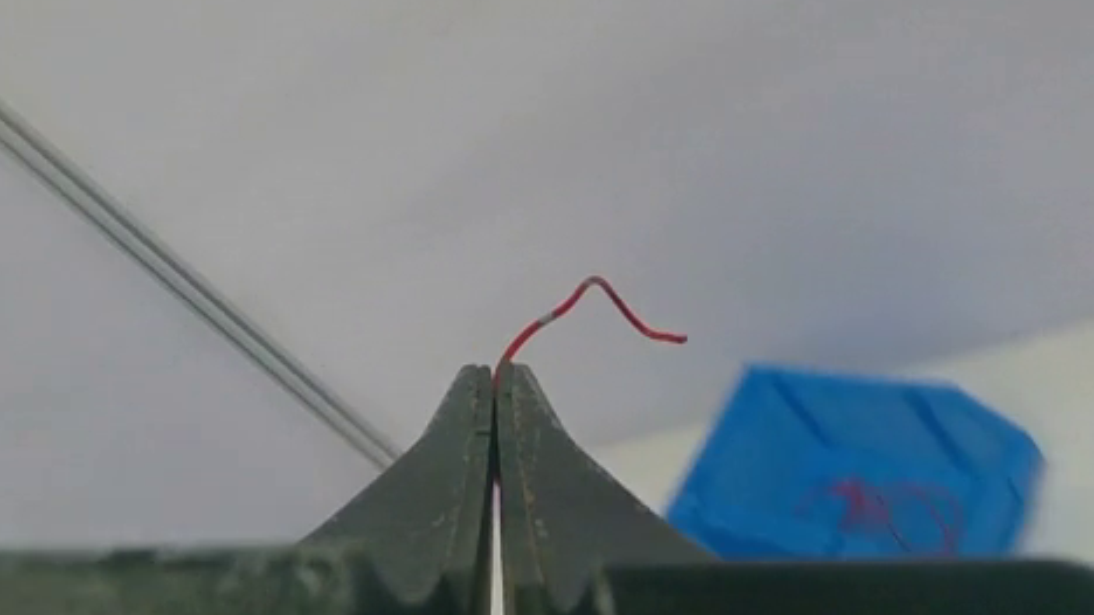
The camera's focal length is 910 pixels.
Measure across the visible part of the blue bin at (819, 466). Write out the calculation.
Physical size ~ 26.8 cm
Opposite edges: (695, 463), (1041, 463)
Size in the image = 1041 - 695 = 346 px
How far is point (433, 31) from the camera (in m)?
0.763
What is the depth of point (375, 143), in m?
0.863
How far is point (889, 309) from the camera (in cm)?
82.6
